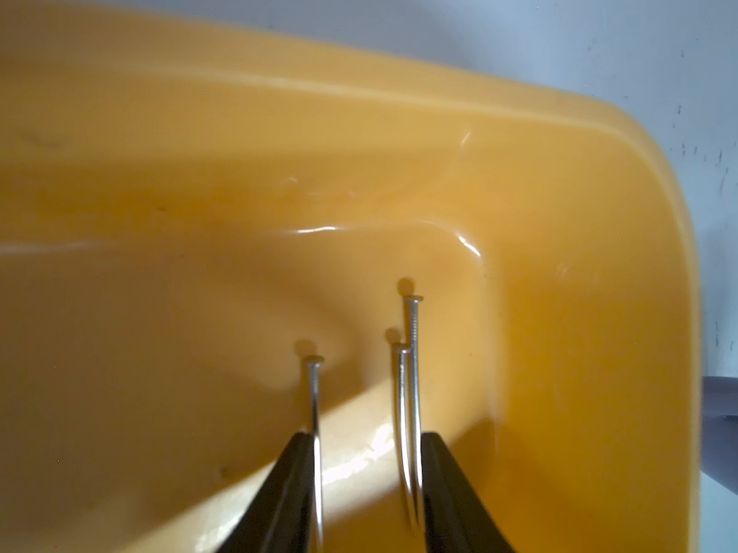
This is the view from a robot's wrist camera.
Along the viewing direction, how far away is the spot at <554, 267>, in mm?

about 105 mm

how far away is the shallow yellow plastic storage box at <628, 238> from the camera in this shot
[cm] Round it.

about 8 cm

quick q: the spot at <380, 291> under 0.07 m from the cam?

no

